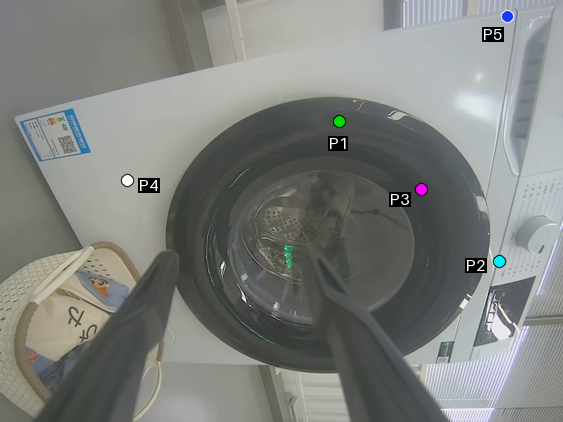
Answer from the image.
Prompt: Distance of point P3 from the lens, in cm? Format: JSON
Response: {"answer_cm": 41.9}

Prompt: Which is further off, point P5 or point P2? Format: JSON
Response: {"answer": "point P2"}

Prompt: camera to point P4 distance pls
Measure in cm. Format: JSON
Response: {"answer_cm": 43.1}

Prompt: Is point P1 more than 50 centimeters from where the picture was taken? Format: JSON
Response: {"answer": false}

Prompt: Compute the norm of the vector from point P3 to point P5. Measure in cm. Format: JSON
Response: {"answer_cm": 21.8}

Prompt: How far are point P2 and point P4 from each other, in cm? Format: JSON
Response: {"answer_cm": 62.0}

